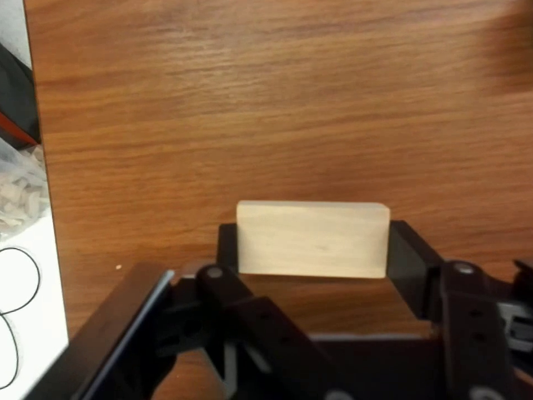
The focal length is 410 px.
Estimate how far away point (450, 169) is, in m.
0.18
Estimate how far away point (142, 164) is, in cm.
20.3
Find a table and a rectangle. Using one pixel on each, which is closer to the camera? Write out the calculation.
Table: at (224, 111), depth ≈ 19.7 cm
Rectangle: at (314, 239), depth ≈ 16.9 cm
Compare the depths: 16.9 < 19.7
Closer: rectangle
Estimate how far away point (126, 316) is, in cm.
10.0
